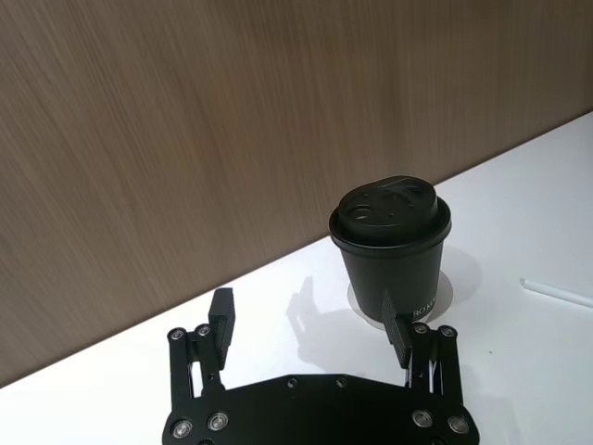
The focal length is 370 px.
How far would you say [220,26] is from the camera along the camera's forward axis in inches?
12.36

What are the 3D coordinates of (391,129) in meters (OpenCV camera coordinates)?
(0.116, -0.115, 0.439)

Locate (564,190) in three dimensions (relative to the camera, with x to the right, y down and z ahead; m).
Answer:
(0.322, -0.041, 0.432)

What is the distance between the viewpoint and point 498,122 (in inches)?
20.53

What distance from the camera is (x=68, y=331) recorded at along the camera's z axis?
1.174 ft

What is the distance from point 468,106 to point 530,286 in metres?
0.272

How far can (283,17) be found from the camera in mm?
335

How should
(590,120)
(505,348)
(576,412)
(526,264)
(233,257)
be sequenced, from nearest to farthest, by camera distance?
1. (576,412)
2. (505,348)
3. (526,264)
4. (233,257)
5. (590,120)

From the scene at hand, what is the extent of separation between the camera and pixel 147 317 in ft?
1.283

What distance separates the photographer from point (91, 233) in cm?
33.2

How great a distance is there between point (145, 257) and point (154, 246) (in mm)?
14

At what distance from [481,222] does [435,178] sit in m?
0.115

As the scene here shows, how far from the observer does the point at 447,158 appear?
50.1 centimetres

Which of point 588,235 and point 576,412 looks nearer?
point 576,412

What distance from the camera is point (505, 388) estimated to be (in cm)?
24.1

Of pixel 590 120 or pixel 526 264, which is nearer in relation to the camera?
pixel 526 264

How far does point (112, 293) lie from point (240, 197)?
160 millimetres
